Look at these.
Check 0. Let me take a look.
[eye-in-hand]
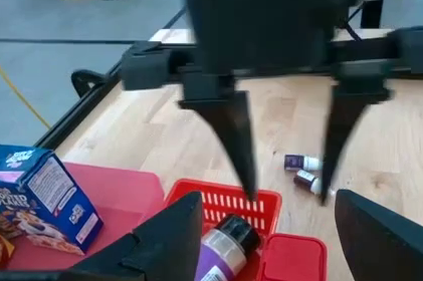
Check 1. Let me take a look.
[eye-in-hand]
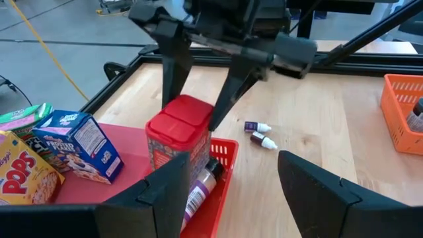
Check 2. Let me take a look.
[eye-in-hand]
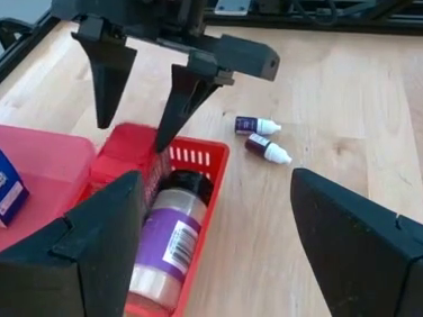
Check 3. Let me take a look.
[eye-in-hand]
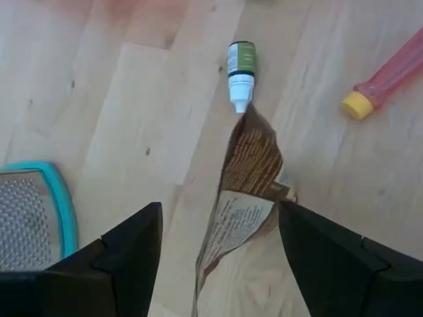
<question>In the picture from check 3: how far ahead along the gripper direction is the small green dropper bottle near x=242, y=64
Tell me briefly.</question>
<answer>Around 10.7 centimetres forward.</answer>
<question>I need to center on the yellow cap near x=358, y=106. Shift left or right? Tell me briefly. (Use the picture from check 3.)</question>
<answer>right</answer>
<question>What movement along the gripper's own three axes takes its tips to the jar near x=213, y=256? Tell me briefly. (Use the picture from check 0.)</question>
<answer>About 3.1 centimetres left, 13.4 centimetres down and 13.8 centimetres forward.</answer>
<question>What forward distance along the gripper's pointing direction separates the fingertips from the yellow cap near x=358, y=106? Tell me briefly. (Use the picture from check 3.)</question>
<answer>7.3 centimetres along the approach axis.</answer>
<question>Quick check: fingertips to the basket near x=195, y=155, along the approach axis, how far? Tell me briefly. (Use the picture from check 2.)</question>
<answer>Estimated 20.8 centimetres.</answer>
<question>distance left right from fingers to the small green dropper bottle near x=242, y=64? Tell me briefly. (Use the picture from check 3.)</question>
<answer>Probably 2.3 centimetres right.</answer>
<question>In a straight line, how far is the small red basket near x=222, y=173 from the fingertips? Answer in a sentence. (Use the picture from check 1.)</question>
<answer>I'd put it at 20.8 centimetres.</answer>
